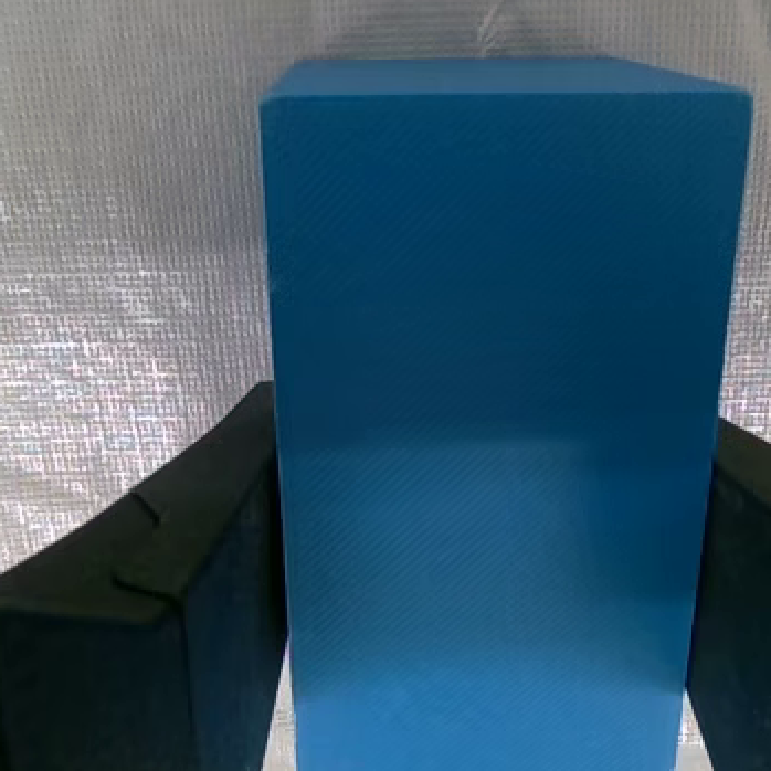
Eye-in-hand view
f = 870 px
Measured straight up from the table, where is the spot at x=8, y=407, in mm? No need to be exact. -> 0 millimeters.
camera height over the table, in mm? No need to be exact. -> 113 millimeters.
